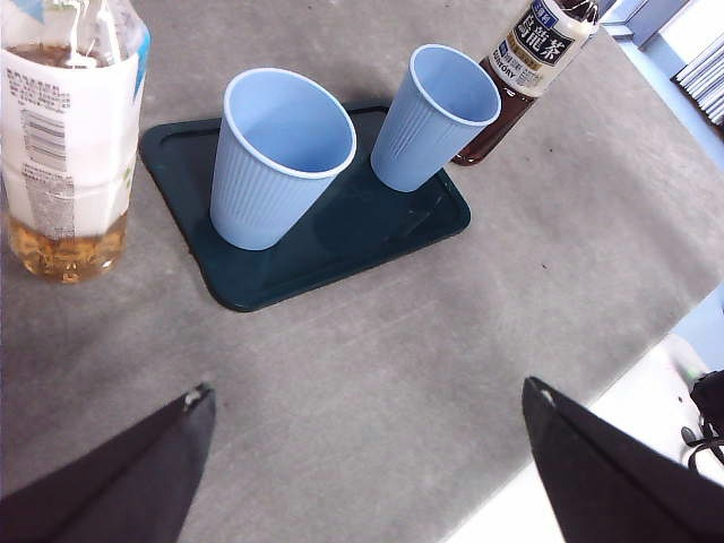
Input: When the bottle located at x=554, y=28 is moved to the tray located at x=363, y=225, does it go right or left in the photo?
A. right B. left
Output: B. left
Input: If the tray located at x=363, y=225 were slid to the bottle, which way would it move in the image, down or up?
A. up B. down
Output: A. up
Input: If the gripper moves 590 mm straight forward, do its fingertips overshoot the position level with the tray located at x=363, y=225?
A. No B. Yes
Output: B. Yes
